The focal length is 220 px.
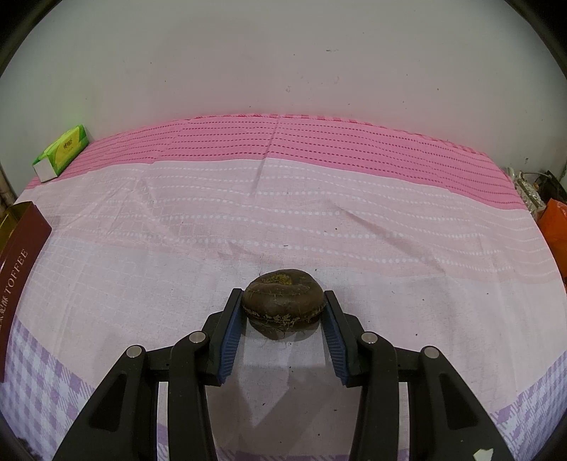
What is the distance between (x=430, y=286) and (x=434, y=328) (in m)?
0.032

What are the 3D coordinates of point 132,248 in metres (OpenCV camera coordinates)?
(-0.121, 0.007, 0.147)

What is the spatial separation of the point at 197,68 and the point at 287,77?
14.8cm

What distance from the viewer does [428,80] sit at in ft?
0.735

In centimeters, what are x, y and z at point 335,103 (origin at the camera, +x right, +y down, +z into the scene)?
(8.5, -21.7, 29.0)

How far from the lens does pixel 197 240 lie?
0.502 feet

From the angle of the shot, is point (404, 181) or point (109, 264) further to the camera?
point (404, 181)

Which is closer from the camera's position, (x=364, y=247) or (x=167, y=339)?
(x=167, y=339)

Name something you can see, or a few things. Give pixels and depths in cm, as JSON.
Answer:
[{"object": "dark brown fruit", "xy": [282, 301], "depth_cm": 9.7}]

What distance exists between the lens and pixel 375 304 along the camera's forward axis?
0.122 m

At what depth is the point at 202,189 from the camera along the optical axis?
190 millimetres

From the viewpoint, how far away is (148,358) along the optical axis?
65 mm

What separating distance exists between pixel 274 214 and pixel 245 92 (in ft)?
0.824

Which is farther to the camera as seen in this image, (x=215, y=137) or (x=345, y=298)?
(x=215, y=137)

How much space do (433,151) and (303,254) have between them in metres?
0.296

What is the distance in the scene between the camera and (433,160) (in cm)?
25.3

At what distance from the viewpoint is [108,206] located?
0.180 meters

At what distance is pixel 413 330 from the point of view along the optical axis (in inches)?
4.30
